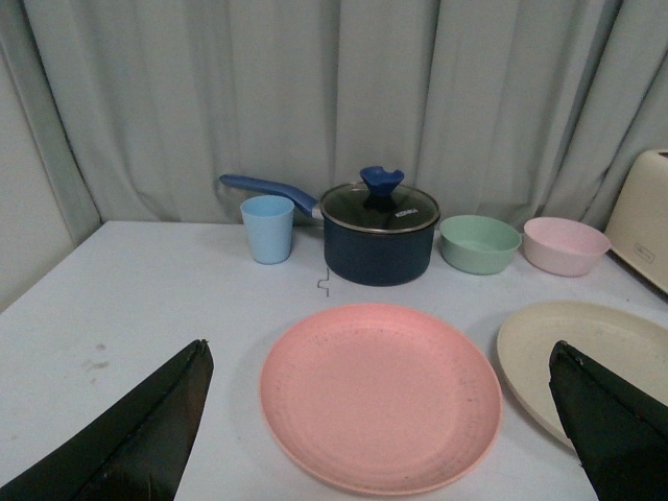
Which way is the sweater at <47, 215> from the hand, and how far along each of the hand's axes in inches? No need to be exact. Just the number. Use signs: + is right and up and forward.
no sweater in view
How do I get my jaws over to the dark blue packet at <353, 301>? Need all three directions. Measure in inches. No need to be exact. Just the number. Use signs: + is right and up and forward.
not in view
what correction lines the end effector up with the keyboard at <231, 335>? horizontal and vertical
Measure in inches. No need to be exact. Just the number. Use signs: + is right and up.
keyboard not visible
